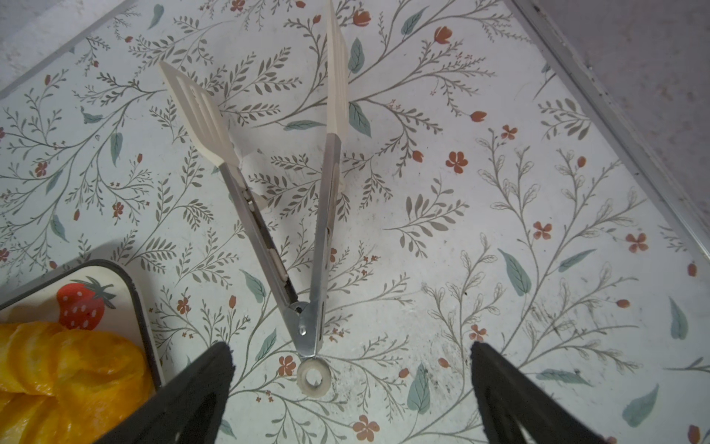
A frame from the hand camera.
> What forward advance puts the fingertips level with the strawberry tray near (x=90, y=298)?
11.4 centimetres
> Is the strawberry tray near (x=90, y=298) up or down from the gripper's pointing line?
down
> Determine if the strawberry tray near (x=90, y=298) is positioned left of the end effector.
yes
